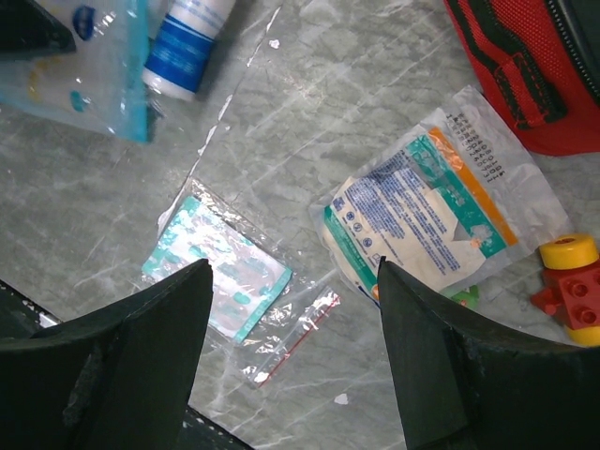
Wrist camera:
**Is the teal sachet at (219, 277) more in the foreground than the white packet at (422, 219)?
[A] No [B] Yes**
[A]

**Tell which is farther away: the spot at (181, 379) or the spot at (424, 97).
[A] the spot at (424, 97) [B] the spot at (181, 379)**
[A]

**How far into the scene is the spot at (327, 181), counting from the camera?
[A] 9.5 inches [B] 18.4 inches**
[A]

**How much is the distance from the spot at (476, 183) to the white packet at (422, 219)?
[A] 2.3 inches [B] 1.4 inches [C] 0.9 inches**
[B]

